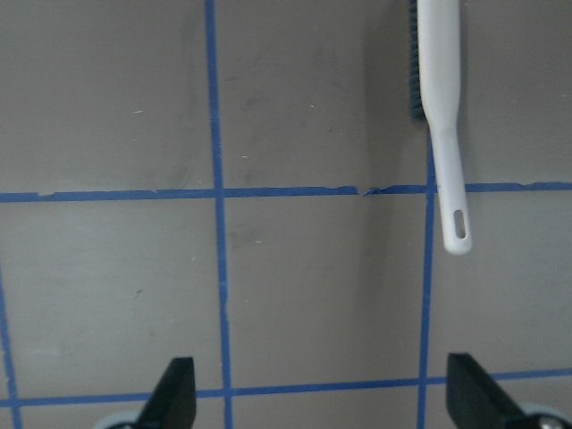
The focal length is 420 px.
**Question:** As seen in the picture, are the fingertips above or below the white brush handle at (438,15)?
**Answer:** Below.

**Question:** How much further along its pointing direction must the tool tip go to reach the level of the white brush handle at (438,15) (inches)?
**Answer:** 9.8 in.

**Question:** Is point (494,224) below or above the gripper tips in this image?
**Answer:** Above.

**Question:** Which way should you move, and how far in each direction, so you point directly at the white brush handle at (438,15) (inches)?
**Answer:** Right: 4.9 in, then up: 8.6 in.

